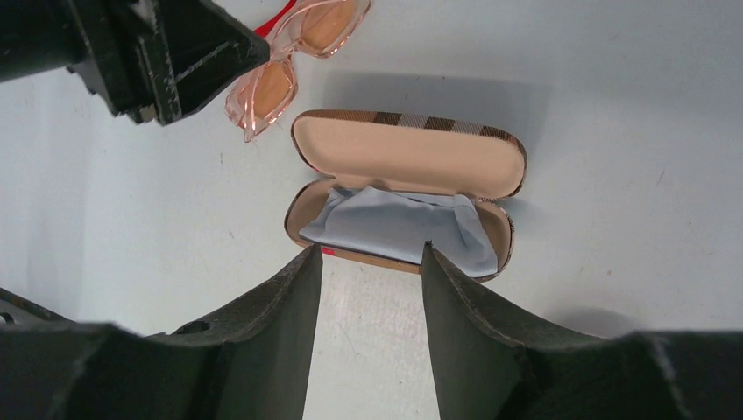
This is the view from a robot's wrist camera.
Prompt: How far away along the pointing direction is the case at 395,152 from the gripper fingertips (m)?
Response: Roughly 0.108 meters

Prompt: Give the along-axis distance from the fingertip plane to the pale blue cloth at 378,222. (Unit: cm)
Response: Roughly 8.0 centimeters

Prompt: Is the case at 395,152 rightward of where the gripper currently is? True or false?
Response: True

